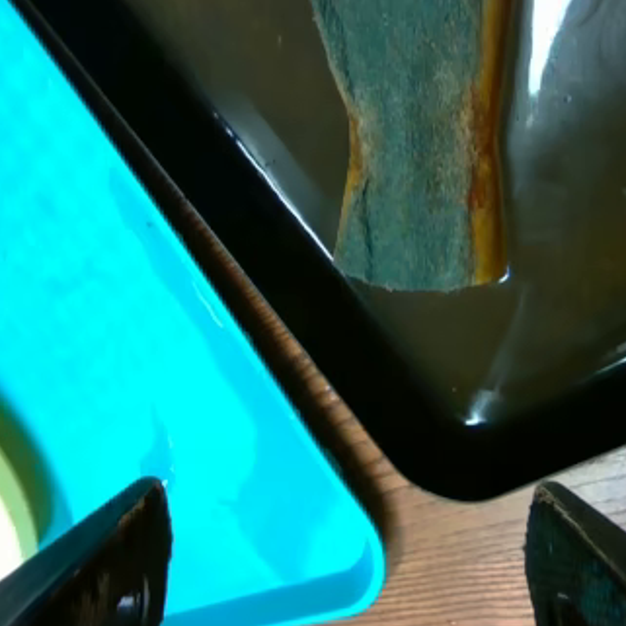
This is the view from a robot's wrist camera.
Do we move right or left to line up with the green-topped yellow sponge located at [414, 14]?
Options: right | left
-> right
For the tray located at [98, 359], what's the left/right correction for the gripper?
Options: 12.8cm left | 12.8cm right
-> 12.8cm left
Wrist camera view: which way, up or down, to aim the gripper at the green-topped yellow sponge located at [414, 14]?
Options: up | down
-> up
Suppose you drive the end effector forward by 7cm. Would you still come up short of the green-topped yellow sponge located at [414, 14]?
Options: Yes | No
-> Yes
